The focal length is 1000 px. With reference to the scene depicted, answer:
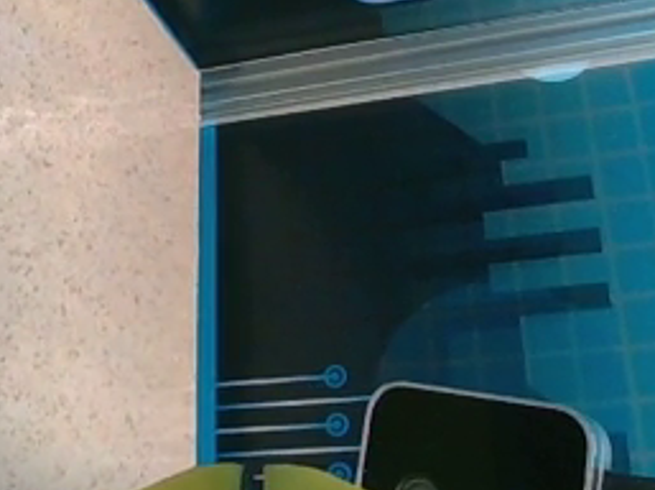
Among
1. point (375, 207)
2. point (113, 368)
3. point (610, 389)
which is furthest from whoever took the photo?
point (375, 207)

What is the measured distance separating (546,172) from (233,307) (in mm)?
275

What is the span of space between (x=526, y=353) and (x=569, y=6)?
277mm

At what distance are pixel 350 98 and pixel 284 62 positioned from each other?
0.065 meters

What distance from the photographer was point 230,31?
0.808m

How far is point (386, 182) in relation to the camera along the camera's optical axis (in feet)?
2.721

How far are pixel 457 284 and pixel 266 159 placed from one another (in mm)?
199

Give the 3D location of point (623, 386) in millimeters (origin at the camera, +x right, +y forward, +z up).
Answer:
(209, 737, -99)

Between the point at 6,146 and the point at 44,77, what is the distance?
0.066 meters

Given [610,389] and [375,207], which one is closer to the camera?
[610,389]

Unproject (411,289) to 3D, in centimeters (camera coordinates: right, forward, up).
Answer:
(6.5, 79.6, -3.4)

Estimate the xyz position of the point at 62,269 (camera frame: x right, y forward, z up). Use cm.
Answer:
(-14.8, 54.6, -1.3)

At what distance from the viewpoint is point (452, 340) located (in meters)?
0.777

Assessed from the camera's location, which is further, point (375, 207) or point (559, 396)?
point (375, 207)

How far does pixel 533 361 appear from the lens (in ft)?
2.486

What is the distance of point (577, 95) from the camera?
2.661 feet

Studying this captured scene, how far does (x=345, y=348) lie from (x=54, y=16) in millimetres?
357

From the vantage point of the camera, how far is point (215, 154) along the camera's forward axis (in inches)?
34.33

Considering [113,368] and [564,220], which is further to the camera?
[564,220]

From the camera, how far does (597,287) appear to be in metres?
0.763

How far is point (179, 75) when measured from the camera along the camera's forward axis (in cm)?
77.3

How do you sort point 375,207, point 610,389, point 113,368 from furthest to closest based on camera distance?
1. point 375,207
2. point 610,389
3. point 113,368

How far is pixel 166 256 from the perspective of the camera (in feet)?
2.320
